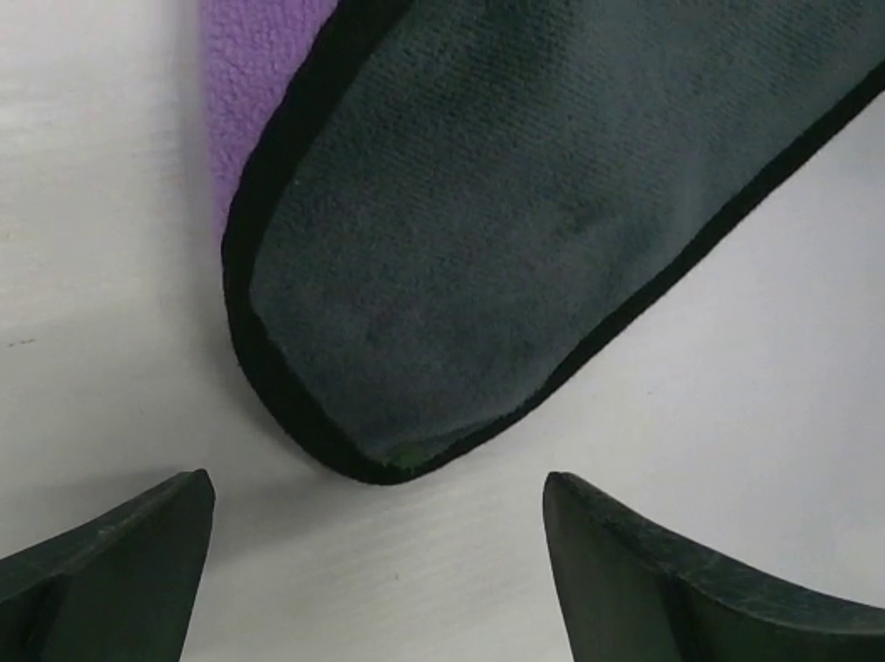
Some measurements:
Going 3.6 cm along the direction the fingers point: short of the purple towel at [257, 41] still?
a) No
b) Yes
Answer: b) Yes
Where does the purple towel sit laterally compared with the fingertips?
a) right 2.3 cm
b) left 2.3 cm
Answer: b) left 2.3 cm
